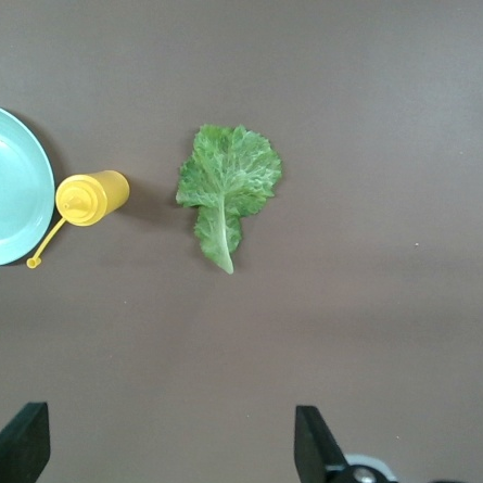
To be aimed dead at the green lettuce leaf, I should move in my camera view up.
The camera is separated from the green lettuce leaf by 49.6 cm.
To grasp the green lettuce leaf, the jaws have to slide right.
